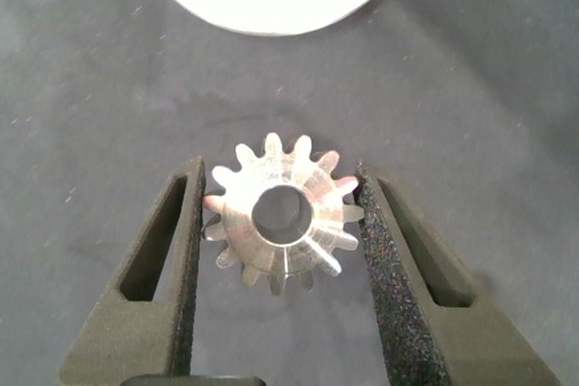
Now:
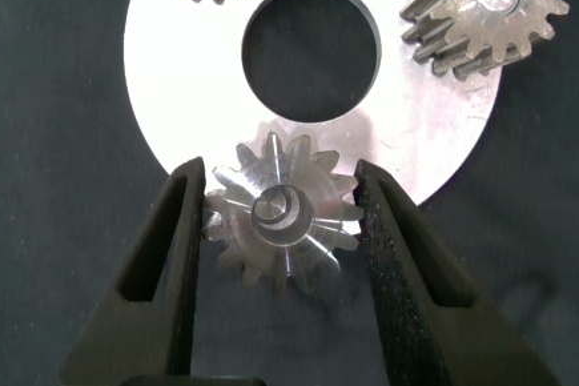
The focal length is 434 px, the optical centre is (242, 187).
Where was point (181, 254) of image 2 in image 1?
on the gripper
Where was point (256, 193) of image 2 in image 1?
moved
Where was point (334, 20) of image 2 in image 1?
out of view
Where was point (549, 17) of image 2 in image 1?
out of view
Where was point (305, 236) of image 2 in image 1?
moved
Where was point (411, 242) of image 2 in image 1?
on the gripper
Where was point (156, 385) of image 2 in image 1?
on the gripper
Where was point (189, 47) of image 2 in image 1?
out of view
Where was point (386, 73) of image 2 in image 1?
out of view
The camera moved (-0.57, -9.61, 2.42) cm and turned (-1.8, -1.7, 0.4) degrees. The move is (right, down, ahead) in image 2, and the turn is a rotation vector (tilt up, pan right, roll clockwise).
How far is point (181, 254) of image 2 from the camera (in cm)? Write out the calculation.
Match in image 1: it moves with the camera, so can't triangulate
Depth ~ 8.7 cm
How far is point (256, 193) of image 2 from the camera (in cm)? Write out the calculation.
Match in image 1: it moved, so can't triangulate
Depth ~ 11.1 cm
